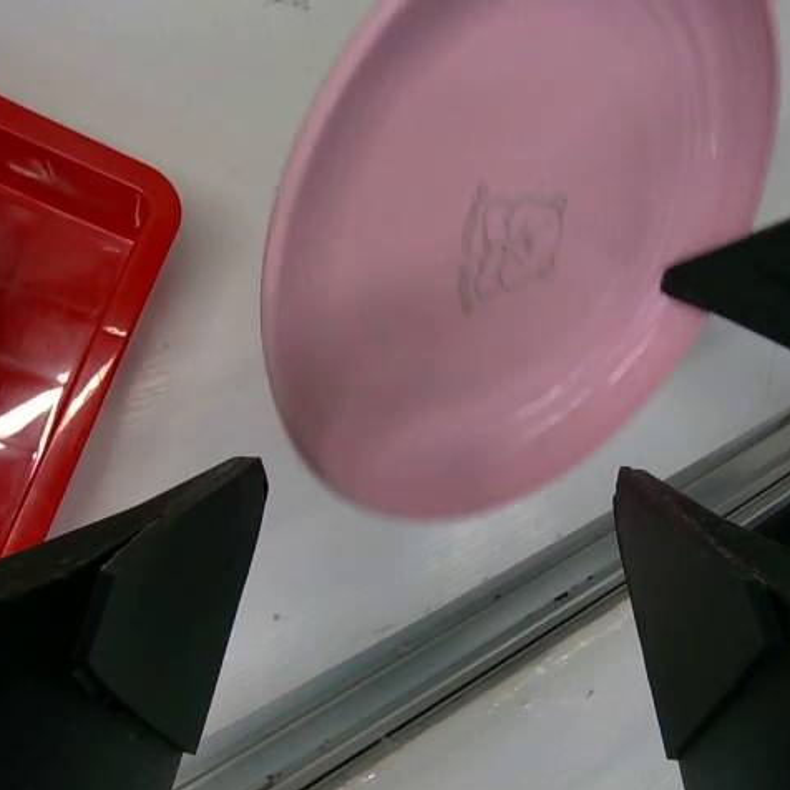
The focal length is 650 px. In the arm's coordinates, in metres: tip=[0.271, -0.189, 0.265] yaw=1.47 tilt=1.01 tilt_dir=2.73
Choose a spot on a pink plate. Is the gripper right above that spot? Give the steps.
Pink plate: pixel (507, 165)
Going straight down, the gripper lands at: (361, 467)
Offset right in the image ~ 0.033 m
Offset up in the image ~ 0.089 m
Image right, in the arm's axes = (cos(yaw), sin(yaw)) = (cos(1.47), sin(1.47)) = (0.101, 0.995)
Image up, in the arm's axes = (-sin(yaw), cos(yaw)) = (-0.995, 0.101)
Move = offset right * image right + offset up * image up = 0.033 * (0.101, 0.995) + 0.089 * (-0.995, 0.101) = (-0.085, 0.042) m
Goal = tip + move = (0.271, -0.189) + (-0.085, 0.042) = (0.186, -0.147) m
Length of the move = sqrt((-0.085)**2 + 0.042**2) = 0.095 m
Lined up (within 0.02 m)? 0.095 >= 0.02, so no
